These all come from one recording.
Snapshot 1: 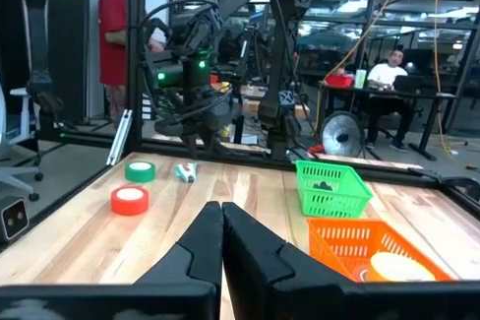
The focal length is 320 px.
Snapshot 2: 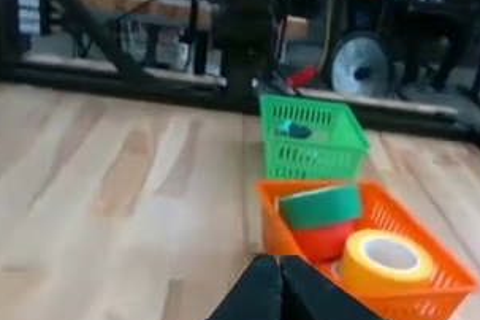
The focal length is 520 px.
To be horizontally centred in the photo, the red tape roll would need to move left.
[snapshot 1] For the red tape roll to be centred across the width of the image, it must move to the right.
